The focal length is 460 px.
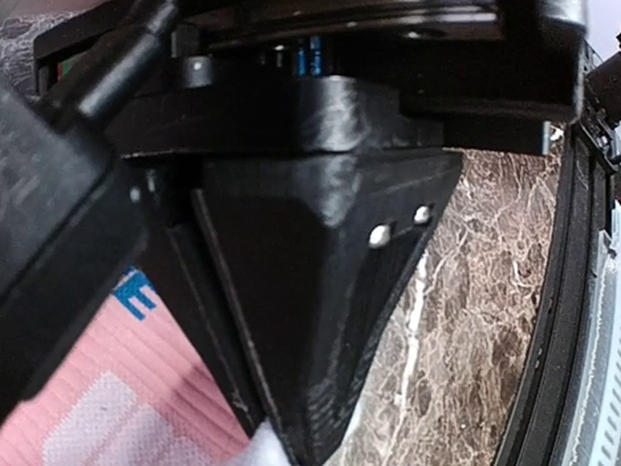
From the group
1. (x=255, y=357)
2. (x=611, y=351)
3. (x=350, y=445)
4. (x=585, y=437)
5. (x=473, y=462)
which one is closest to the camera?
(x=255, y=357)

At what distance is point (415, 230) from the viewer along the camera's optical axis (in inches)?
3.73

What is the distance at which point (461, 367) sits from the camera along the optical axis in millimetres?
199

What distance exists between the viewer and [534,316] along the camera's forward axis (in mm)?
240

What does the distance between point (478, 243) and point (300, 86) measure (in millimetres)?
210

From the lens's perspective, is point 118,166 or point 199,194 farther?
point 199,194

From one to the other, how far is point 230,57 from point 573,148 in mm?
391

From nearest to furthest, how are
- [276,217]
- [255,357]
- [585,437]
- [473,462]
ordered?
[276,217]
[255,357]
[473,462]
[585,437]

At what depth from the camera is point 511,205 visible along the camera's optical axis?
0.268m

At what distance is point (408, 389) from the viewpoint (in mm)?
180

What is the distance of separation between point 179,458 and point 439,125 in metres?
0.112

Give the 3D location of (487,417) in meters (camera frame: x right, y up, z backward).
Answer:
(0.087, -0.086, -0.196)

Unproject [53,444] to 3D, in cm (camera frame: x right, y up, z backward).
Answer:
(-7.2, -6.0, -10.5)

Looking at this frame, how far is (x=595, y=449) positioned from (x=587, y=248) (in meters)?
0.146

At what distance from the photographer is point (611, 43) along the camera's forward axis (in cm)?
55.4

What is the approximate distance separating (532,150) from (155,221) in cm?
6.8

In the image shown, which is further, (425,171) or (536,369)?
(536,369)

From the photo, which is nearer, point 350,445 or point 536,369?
point 350,445

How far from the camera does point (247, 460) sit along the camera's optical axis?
0.295 feet

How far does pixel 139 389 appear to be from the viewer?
0.123 m

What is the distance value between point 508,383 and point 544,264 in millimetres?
90

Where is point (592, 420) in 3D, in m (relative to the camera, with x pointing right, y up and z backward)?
(0.182, -0.113, -0.235)

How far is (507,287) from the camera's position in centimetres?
23.6
